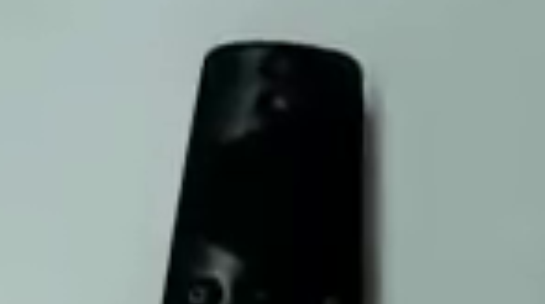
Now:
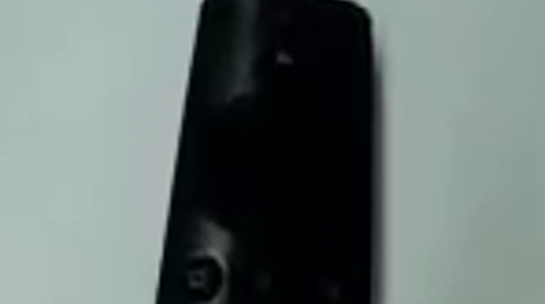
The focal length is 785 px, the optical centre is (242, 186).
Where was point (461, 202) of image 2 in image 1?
out of view
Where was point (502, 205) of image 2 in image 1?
out of view
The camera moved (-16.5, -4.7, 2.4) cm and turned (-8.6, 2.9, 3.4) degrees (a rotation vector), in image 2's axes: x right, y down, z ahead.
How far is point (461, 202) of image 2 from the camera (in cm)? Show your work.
Same point in image 1: out of view, so can't triangulate
Estimated depth: about 15.9 cm
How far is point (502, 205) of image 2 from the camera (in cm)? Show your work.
Same point in image 1: out of view, so can't triangulate
Estimated depth: about 15.8 cm
